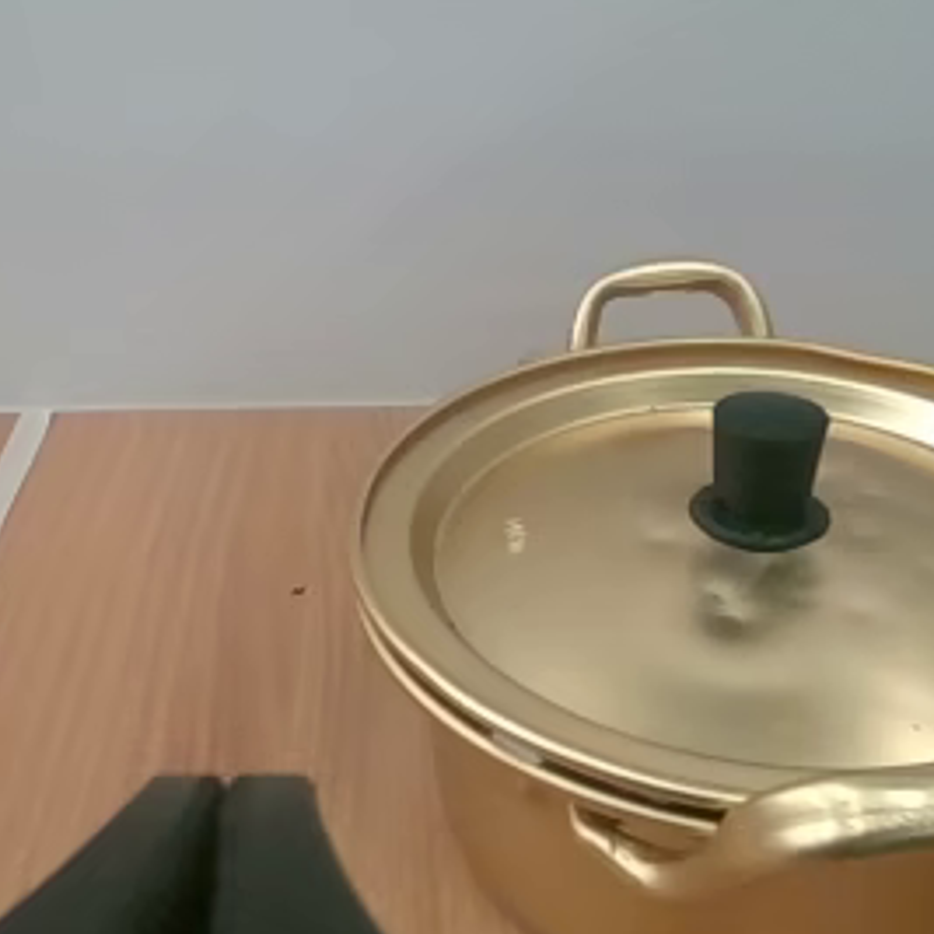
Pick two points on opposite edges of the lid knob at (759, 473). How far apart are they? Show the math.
Physical size ≈ 3.1 cm
Endpoints: (759, 393), (759, 550)
Size in pixels = 550 − 393 = 157 px
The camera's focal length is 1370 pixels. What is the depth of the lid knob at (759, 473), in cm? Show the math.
Distance from the camera = focal length × physical size / size in pixels = 1370 × 3.1 / 157 = 27.1 cm
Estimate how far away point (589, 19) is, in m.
0.423
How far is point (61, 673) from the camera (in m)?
0.367
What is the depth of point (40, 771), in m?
0.333
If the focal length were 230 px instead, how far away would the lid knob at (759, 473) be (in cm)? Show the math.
Distance from the camera = focal length × physical size / size in pixels = 230 × 3.1 / 157 = 4.5 cm
